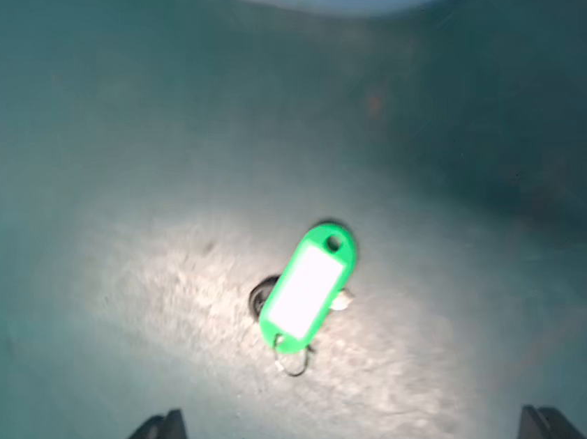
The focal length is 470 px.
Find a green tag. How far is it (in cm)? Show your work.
Position in the image: (311, 283)
Edge pixels: (273, 346), (344, 228)
Size in the image = √((344 − 273)² + (346 − 228)²) = 138 px
Real size ≈ 5.0 cm
Distance = focal length × real size / size in the image = 470 × 5.0 / 138 = 17.0 cm
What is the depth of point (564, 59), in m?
0.165
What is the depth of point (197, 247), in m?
0.199
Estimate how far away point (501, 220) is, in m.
0.173
